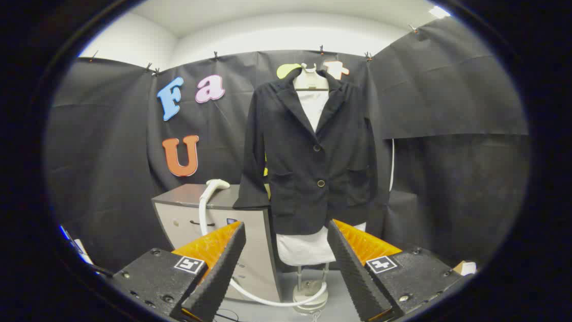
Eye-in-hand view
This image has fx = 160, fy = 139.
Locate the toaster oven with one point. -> I don't see any toaster oven in this image.
At which pixel can you see the black jacket, and how far away, in cm? -> x=310, y=162, 50.2 centimeters
Give the pixel coordinates of a grey cabinet. -> x=190, y=195
